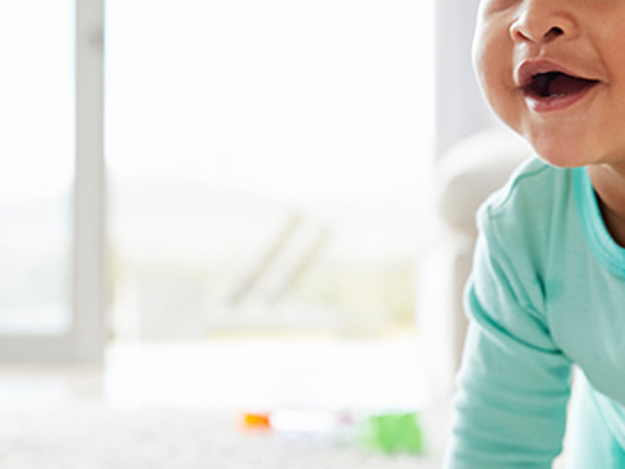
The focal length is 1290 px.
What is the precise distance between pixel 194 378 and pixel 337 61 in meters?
1.17

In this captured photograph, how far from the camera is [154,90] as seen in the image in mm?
3744

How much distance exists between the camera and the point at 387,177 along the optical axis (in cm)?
381

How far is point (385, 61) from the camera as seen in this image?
11.8ft

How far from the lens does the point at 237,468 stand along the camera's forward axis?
5.03ft

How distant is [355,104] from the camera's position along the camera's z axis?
3700 millimetres

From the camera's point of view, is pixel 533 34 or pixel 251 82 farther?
pixel 251 82

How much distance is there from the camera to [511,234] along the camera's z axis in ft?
2.74

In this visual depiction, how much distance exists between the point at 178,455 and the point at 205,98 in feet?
7.42

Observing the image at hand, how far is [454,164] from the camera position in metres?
1.98

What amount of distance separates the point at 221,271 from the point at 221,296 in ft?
0.27

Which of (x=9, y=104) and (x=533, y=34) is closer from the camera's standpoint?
(x=533, y=34)

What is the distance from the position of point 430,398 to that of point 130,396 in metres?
0.60

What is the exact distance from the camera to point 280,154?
3835 millimetres

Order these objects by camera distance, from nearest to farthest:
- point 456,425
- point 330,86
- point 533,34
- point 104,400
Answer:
point 533,34 < point 456,425 < point 104,400 < point 330,86

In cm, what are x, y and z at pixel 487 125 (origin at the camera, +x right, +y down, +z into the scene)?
(43, -26, 313)

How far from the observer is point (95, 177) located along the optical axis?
3199 millimetres

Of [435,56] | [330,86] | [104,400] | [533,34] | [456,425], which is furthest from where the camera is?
[330,86]

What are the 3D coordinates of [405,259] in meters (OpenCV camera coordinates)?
(0.29, 0.08, 4.04)

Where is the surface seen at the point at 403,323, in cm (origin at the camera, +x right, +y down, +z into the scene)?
(29, 28, 405)

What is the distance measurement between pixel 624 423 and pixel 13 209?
8.56 ft

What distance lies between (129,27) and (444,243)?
5.43 ft
